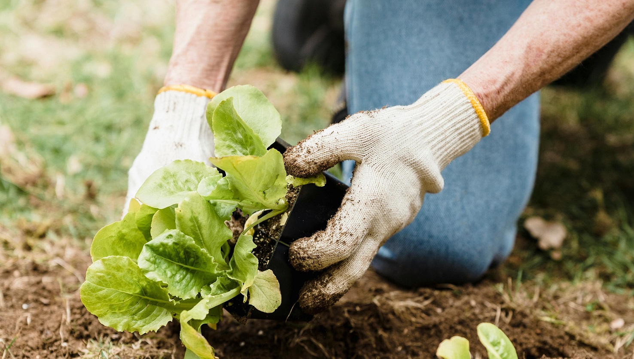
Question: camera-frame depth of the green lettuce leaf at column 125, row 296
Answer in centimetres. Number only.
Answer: 44.8

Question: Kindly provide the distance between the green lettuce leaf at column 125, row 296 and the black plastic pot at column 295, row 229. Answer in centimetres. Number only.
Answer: 12.5

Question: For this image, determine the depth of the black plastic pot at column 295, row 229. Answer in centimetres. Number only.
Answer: 47.7

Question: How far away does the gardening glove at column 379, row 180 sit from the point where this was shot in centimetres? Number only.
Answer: 47.5

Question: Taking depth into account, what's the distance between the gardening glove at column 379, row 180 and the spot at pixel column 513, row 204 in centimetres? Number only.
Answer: 27.9

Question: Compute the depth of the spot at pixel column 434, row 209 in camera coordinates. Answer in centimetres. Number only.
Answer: 68.0

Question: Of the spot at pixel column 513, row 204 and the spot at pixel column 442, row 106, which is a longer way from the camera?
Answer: spot at pixel column 513, row 204

